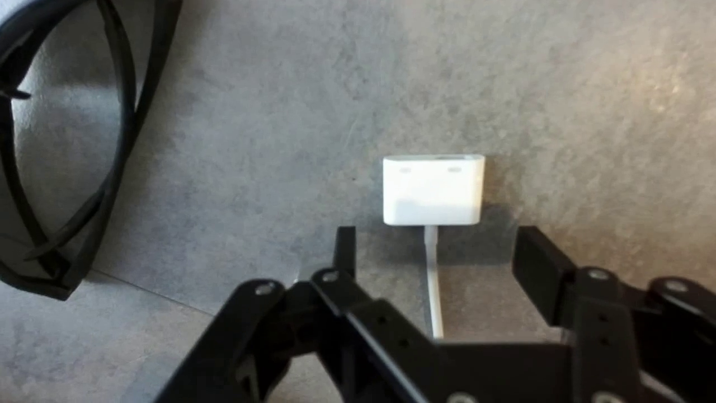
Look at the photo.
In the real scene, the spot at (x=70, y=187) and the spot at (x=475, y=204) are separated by 16.0 centimetres, point to point.
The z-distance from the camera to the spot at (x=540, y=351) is 9.4 centimetres.
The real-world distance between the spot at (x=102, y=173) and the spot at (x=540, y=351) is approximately 16.5 centimetres.
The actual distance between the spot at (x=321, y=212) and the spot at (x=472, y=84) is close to 7.5 centimetres.
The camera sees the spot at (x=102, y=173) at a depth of 16.3 centimetres.
